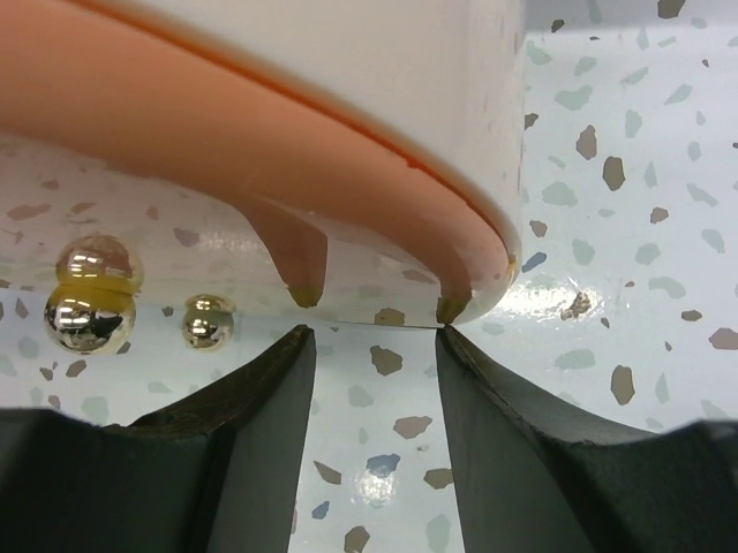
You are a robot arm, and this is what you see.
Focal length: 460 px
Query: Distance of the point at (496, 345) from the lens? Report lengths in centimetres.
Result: Approximately 25.1cm
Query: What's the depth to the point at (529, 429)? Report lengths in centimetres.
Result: Approximately 7.0cm
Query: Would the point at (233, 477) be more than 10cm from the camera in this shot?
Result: Nope
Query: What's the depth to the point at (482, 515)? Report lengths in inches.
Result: Approximately 3.6in
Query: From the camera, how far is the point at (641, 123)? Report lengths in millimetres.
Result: Approximately 261mm
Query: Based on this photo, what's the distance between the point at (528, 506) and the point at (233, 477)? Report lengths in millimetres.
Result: Approximately 45mm
